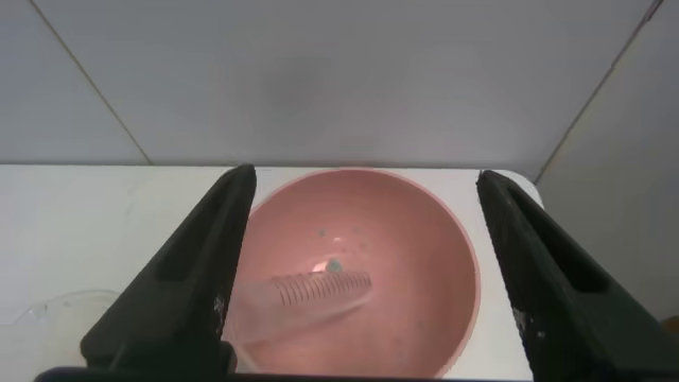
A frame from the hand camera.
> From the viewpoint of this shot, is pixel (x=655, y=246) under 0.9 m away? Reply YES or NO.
YES
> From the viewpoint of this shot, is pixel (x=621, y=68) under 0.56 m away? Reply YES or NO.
YES
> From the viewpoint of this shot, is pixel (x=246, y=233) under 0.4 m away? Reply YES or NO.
YES
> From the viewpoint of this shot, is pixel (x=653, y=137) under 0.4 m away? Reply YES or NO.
YES
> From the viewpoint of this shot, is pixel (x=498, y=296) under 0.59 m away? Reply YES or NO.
YES
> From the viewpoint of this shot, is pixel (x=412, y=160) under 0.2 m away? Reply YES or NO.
NO
